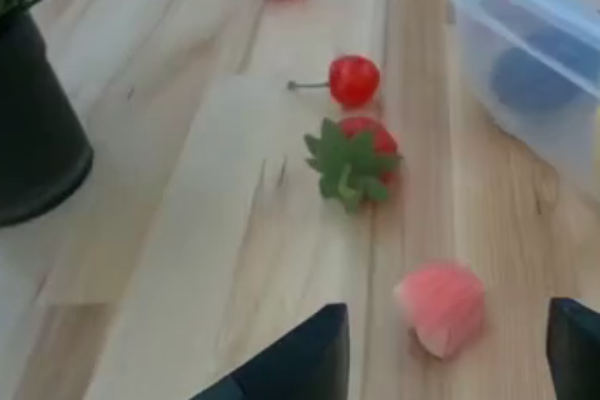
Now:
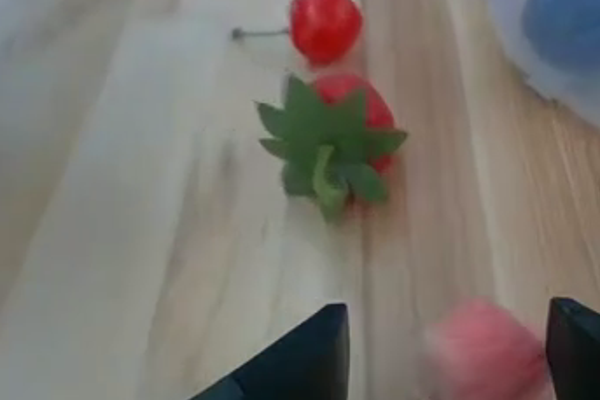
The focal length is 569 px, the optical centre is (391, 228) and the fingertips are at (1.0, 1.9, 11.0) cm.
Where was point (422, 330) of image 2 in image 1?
[406, 282]
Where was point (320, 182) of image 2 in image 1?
[344, 188]
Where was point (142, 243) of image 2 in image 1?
[224, 229]
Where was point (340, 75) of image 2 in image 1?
[358, 118]
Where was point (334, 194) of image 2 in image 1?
[353, 195]
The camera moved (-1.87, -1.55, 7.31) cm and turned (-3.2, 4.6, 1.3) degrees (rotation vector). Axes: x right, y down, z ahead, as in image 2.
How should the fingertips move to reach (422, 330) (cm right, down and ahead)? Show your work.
Match in image 1: (406, 282)
Lens distortion: small
With the camera's turn undone = (406, 282) rotated by (3.2, -4.6, -1.3) degrees = (361, 250)
Parallax in y = 250 - 330 = -80 px
Pixels from centre = 250 - 228 = 22 px
Depth = (focal length * move down - pixels from centre * move ahead) / parallax = (569 * (-1.55) - 22 * 7.31) / (-80) = (-881.95 - 160.82) / (-80) = -1042.77 / (-80) = 13.0 cm
Right of the camera = (x - centre x) * depth / focal length = (422 - 391) * 13.0 / 569 = 0.7 cm
Down from the camera = (y - centre y) * depth / focal length = (330 - 228) * 13.0 / 569 = 2.3 cm
From the fingertips = (right, down, depth) - fingertips = (0.7, 2.3, 13.0) - (1.0, 1.9, 11.0) = (-0.3, 0.4, 2.0) cm
Between the fingers? no
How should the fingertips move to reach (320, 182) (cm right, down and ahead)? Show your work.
Match in image 1: (344, 188)
Lens distortion: small
With the camera's turn undone = (344, 188) rotated by (3.2, -4.6, -1.3) degrees = (296, 157)
Parallax in y = 157 - 182 = -25 px
Pixels from centre = 157 - 228 = -71 px
Depth = (focal length * move down - pixels from centre * move ahead) / parallax = (569 * (-1.55) - (-71) * 7.31) / (-25) = (-881.95 - (-519.01)) / (-25) = -362.94 / (-25) = 14.5 cm
Right of the camera = (x - centre x) * depth / focal length = (320 - 391) * 14.5 / 569 = -1.8 cm
Down from the camera = (y - centre y) * depth / focal length = (182 - 228) * 14.5 / 569 = -1.2 cm
From the fingertips = (right, down, depth) - fingertips = (-1.8, -1.2, 14.5) - (1.0, 1.9, 11.0) = (-2.8, -3.1, 3.5) cm
Between the fingers? no
